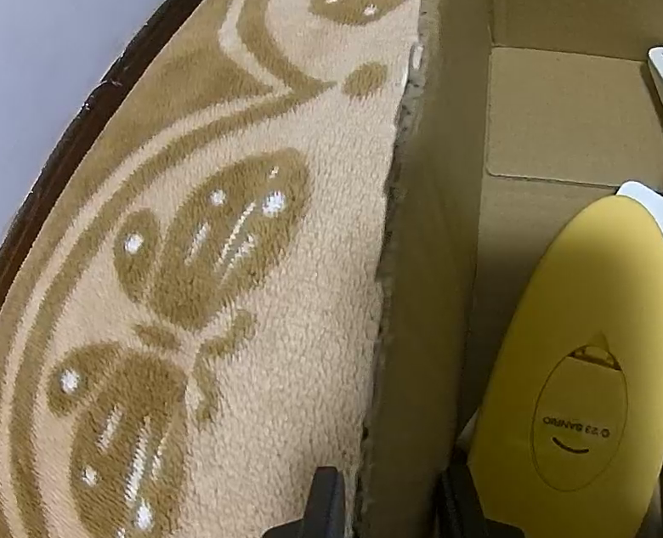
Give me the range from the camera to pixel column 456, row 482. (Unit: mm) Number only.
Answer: 100
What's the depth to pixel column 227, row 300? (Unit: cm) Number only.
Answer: 22.0
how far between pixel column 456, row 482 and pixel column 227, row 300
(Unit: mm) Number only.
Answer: 142
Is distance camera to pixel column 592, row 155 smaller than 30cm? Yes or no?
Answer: yes
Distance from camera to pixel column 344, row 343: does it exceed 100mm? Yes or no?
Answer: yes
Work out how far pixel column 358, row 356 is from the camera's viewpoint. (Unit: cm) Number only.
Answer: 18.7
